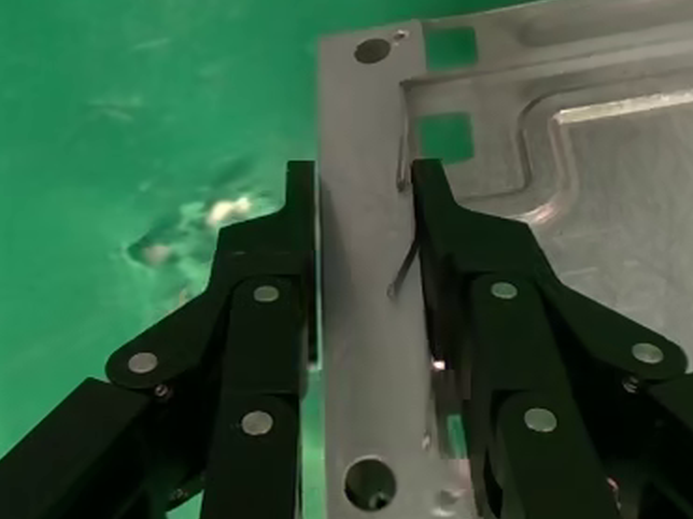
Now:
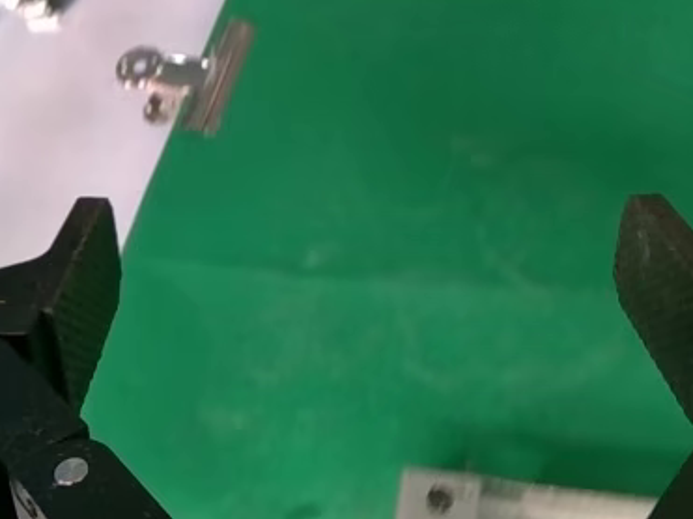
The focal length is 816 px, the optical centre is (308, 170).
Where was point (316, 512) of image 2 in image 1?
[246, 168]
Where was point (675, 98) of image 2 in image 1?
out of view
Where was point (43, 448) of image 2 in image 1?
on the gripper
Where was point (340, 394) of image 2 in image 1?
[244, 31]
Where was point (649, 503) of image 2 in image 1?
[630, 28]
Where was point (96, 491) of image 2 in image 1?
on the gripper
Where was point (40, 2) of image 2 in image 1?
out of view
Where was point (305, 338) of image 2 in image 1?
out of view
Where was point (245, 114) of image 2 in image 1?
out of view
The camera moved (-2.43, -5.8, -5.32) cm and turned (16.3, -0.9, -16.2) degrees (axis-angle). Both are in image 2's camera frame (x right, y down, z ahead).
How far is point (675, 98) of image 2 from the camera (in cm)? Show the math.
In image 1: out of view, so can't triangulate
Depth: about 34.2 cm
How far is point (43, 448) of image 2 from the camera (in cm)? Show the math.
In image 1: it moves with the camera, so can't triangulate
Depth: about 9.1 cm
